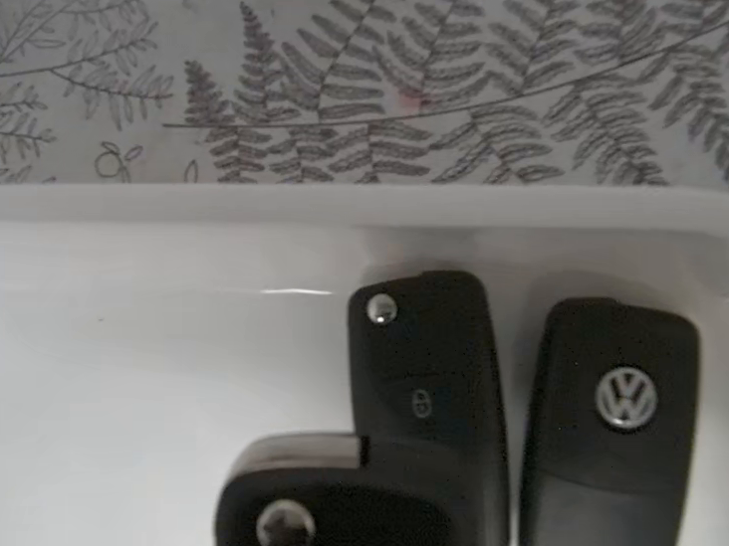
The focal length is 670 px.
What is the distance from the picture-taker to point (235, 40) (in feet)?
0.564

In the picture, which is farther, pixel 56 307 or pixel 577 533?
pixel 56 307

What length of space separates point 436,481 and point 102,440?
126 mm

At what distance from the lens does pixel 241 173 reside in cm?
17.2

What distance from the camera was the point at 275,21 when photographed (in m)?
0.171

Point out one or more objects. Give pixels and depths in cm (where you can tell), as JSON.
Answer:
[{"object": "button fob", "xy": [426, 386], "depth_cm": 14.9}, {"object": "storage box", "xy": [121, 208]}, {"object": "badge fob", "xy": [609, 449], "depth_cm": 14.4}]

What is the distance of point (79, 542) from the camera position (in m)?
0.174

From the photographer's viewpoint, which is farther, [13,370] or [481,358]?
[13,370]

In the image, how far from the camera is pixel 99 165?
0.578 feet

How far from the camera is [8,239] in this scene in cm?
17.8

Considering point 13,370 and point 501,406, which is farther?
point 13,370

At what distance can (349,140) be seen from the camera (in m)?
0.169

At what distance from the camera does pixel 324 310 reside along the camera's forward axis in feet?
0.547

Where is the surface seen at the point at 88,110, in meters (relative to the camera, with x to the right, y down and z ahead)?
(-0.073, -0.040, 0.176)

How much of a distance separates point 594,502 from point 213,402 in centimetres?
9.3

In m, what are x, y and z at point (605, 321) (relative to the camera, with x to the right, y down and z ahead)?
(0.051, 0.010, 0.146)

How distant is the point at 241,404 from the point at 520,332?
2.82 inches

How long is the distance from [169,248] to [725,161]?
13.7 centimetres
